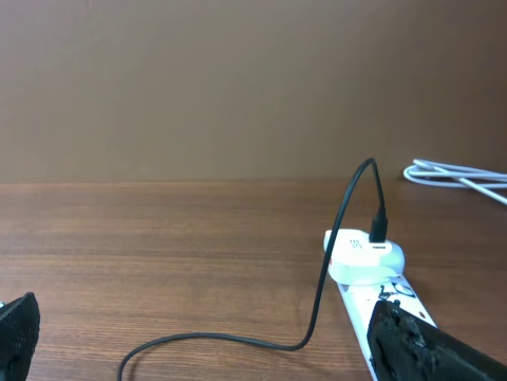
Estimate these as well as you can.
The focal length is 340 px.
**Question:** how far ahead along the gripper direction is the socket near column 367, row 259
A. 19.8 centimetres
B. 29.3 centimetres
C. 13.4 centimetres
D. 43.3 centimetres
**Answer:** A.

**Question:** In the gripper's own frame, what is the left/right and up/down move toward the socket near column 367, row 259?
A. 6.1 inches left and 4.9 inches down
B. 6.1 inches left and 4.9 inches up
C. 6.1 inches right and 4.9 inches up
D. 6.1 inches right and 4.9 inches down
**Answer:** D.

